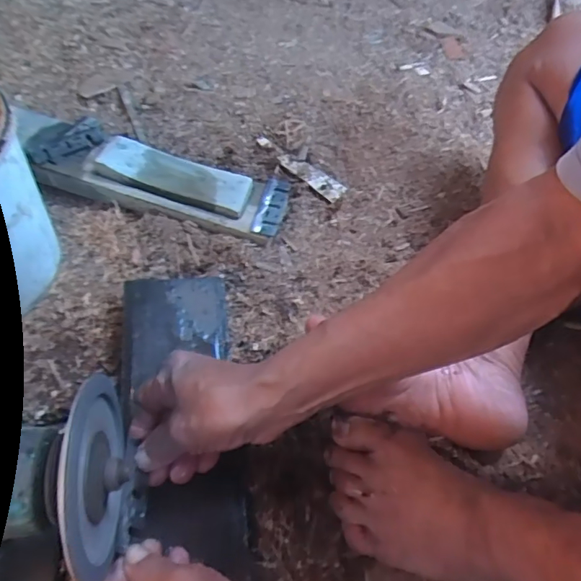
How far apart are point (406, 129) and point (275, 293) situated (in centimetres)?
33.4

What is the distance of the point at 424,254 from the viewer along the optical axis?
0.337 m

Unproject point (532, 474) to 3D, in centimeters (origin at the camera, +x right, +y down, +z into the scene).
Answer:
(22.5, 17.2, 47.5)

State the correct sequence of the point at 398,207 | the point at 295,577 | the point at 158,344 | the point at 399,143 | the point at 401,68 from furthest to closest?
1. the point at 401,68
2. the point at 399,143
3. the point at 398,207
4. the point at 158,344
5. the point at 295,577

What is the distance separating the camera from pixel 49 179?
2.005 feet

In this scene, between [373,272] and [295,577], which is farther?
[373,272]

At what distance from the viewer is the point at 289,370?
0.342 metres

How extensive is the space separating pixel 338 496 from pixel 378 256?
0.271 meters

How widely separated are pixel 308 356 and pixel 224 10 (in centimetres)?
75.9

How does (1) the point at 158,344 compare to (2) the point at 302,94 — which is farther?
(2) the point at 302,94

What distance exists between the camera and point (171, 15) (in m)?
0.862

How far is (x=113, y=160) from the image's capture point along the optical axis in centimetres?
58.2

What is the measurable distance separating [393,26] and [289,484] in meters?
0.760

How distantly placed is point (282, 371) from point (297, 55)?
2.088 ft

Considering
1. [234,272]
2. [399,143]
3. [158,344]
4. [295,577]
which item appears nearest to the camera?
[295,577]

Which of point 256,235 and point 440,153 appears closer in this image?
point 256,235

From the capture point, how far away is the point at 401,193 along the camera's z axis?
25.47 inches

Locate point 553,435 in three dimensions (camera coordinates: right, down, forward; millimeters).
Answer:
(260, 143, 503)

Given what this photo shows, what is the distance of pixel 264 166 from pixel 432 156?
0.228 meters

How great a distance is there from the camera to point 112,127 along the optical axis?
2.243 feet

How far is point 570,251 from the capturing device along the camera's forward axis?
0.975ft

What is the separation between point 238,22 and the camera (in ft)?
2.797

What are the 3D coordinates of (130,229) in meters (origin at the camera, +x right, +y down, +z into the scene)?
(-0.185, -0.070, 0.586)
